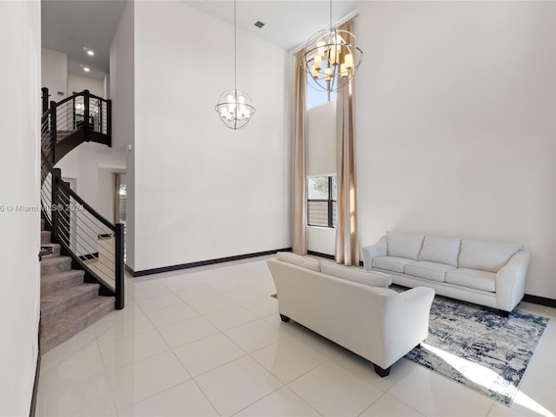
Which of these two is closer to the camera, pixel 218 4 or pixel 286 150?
pixel 218 4

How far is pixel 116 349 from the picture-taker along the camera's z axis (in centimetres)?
267

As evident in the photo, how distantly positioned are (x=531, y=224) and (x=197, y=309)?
16.5 feet

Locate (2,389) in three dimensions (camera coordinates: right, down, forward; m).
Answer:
(-1.02, 0.67, 0.97)

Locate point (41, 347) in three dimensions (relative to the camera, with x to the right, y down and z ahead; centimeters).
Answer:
(-228, 134, 254)

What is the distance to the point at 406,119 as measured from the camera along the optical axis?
543 centimetres

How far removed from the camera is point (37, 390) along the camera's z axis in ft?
6.80

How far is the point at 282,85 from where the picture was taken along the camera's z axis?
7.54 m

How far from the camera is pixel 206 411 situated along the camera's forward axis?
1.93m

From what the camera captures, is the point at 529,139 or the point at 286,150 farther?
the point at 286,150

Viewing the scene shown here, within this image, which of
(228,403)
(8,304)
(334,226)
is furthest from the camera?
(334,226)

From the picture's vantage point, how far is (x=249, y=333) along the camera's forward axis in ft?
10.0

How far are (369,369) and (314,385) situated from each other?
1.87 ft

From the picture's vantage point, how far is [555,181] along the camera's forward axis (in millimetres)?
3867

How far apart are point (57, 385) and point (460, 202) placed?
579cm

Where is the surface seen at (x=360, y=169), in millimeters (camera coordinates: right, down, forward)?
(1882, -886, 6194)

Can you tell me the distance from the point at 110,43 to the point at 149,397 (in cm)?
862

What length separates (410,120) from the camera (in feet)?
17.6

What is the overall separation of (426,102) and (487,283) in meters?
3.36

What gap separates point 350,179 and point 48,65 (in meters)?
8.93

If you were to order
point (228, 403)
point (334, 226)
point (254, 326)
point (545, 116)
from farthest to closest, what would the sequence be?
point (334, 226)
point (545, 116)
point (254, 326)
point (228, 403)

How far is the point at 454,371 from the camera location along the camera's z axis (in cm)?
242

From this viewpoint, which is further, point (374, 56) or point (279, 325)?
point (374, 56)
